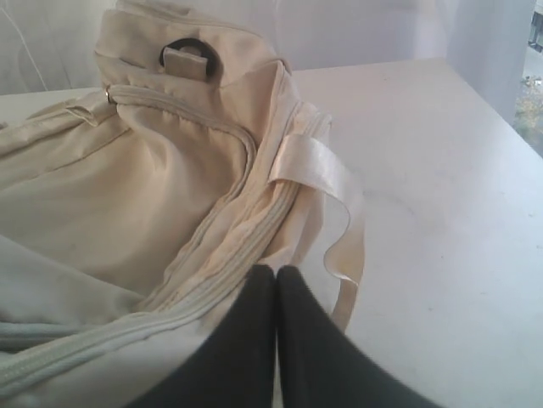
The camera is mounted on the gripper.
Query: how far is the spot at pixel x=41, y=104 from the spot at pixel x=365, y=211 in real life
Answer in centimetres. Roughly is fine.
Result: 54 cm or so.
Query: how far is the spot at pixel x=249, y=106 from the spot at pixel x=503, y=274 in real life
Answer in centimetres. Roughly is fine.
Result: 23 cm or so.
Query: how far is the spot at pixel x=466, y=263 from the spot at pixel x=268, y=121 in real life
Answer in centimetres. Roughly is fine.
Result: 19 cm or so.
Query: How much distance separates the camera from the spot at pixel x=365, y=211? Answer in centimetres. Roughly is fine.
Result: Around 40 cm.
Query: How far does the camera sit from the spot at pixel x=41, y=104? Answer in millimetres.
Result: It's 661 mm away.
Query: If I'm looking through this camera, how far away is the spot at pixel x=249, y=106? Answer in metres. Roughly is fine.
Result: It's 0.32 m away.
